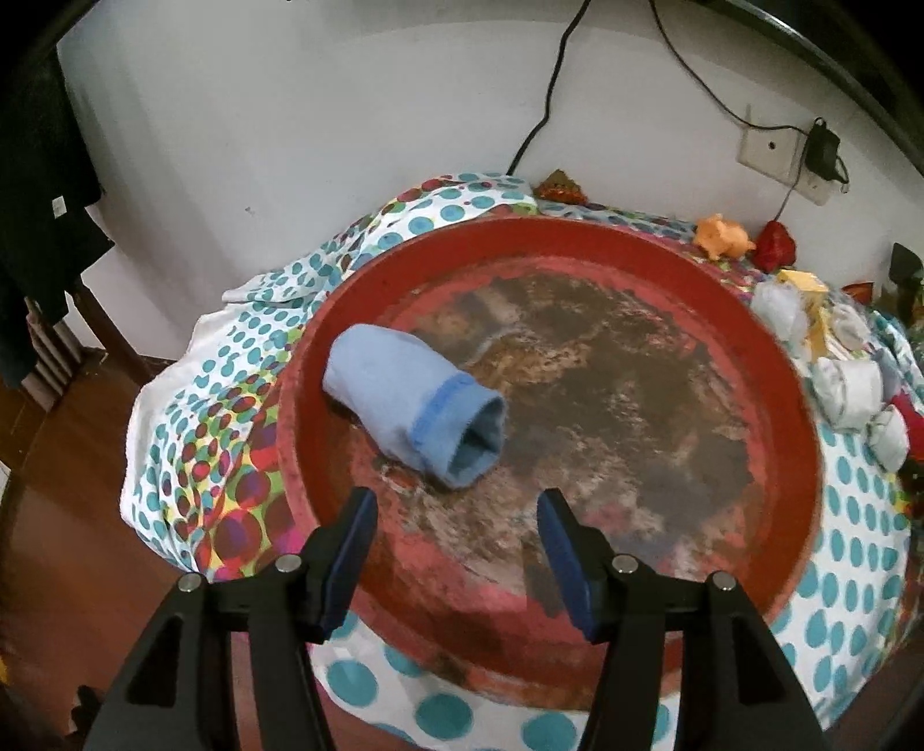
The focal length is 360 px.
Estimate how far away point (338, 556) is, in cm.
7.9
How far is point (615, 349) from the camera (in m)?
0.220
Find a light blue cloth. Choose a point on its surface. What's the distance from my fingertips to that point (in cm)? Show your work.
Where the fingertips would meet: pixel (455, 491), depth ~ 13.1 cm
Light blue cloth: pixel (428, 415), depth ~ 13.8 cm
Forward = object depth - fingertip depth = 13.8 - 13.1 = 0.7 cm
Right of the fingertips ~ -1.0 cm
Down from the fingertips ~ -2.8 cm
Distance = sqrt(forward**2 + right**2 + down**2) = sqrt(0.7**2 + (-1.0)**2 + (-2.8)**2) = 3.1 cm
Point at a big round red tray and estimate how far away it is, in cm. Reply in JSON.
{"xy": [652, 402], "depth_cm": 19.3}
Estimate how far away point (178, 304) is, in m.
0.719
